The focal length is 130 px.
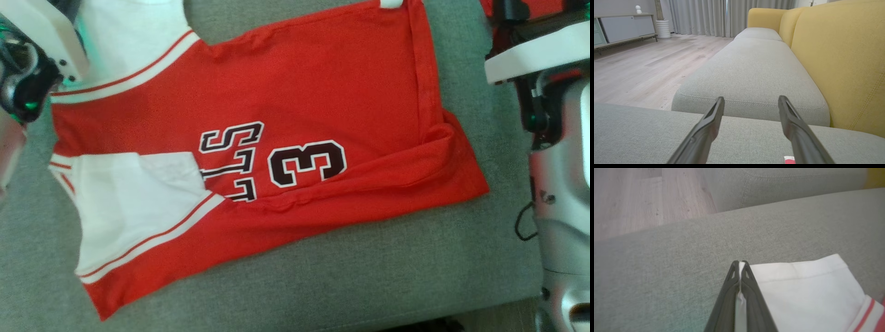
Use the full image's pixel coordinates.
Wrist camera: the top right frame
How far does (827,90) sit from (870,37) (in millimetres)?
220

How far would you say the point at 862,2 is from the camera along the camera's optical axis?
41.5cm

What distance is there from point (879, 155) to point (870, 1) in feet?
1.491

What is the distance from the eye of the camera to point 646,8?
276.3cm

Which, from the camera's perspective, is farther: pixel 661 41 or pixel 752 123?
pixel 661 41

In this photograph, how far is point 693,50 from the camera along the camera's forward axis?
2243mm

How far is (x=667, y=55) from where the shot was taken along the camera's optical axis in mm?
1953

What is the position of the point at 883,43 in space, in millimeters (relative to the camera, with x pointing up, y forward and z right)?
(93, 289, 347)

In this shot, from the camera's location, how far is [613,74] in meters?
1.383

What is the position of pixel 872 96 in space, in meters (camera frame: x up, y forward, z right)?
(-0.036, 0.316, 0.350)

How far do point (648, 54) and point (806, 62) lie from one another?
2.101 meters

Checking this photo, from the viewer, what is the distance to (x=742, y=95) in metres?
0.439

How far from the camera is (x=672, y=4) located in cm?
338.0

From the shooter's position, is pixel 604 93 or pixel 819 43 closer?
pixel 819 43

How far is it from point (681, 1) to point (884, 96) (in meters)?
3.994

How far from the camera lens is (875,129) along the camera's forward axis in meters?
0.326

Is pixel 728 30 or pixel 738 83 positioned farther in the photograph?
pixel 728 30

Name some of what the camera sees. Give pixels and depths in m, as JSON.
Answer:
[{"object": "pale wood floor", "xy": [630, 67], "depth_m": 1.535}]
